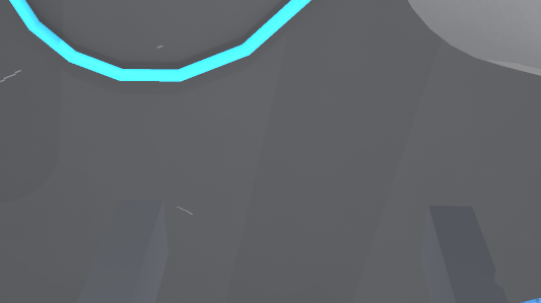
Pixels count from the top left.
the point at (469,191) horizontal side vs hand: right
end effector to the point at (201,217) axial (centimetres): 11
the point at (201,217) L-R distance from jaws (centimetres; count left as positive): 4
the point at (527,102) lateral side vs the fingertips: right
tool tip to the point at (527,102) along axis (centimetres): 10
